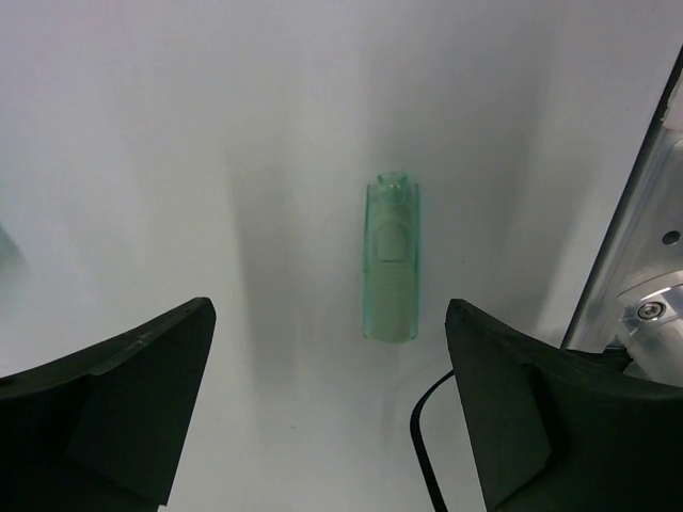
How far from the camera would you say the spot at (539, 243) is? (in m)
Answer: 0.175 m.
How far from the camera would you say the spot at (491, 149) is? (in m)
Answer: 0.154 m.
How far from the camera would you say the spot at (440, 275) is? (in m)
Answer: 0.189 m.
How far from the camera would you say the spot at (98, 149) is? (in m)
Answer: 0.167 m.
How far from the camera would you say the spot at (411, 216) is? (in m)
Answer: 0.164 m.
